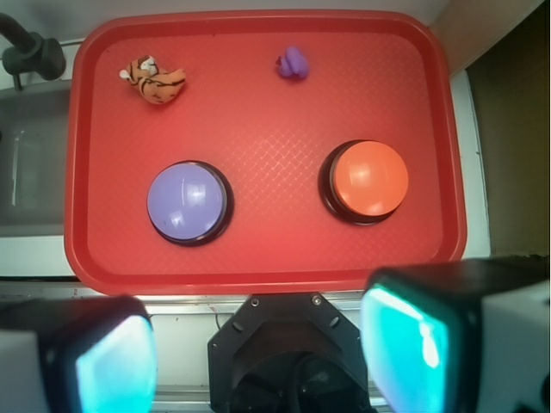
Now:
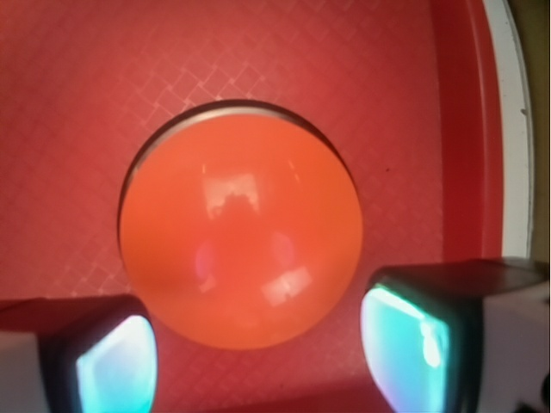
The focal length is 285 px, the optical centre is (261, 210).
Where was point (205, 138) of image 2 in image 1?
[364, 150]
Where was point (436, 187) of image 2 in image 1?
[437, 184]
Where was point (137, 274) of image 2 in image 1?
[340, 188]
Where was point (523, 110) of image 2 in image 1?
[479, 158]
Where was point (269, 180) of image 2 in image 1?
[381, 164]
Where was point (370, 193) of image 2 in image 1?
[410, 184]
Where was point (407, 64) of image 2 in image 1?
[425, 137]
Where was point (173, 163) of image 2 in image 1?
[354, 156]
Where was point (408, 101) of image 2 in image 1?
[425, 150]
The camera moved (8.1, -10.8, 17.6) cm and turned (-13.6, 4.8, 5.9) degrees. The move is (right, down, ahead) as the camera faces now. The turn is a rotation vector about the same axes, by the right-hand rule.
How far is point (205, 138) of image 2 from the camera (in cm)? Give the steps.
Same point in image 1: (364, 150)
Lens distortion: small
Corrected for the turn = (364, 150) rotated by (13.6, -4.8, -5.9) degrees = (335, 67)
Parallax in x = 335 - 205 = 130 px
Pixels from centre = 335 - 261 = 74 px
Depth = (focal length * move right - pixels from centre * move ahead) / parallax = (285 * 8.1 - 74 * 17.6) / 130 = (2308.5 - 1302.4) / 130 = 1006.1 / 130 = 7.7 cm
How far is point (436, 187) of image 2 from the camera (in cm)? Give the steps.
Same point in image 1: (437, 184)
Lens distortion: too large to triangulate
Estimated depth ≈ 12.4 cm
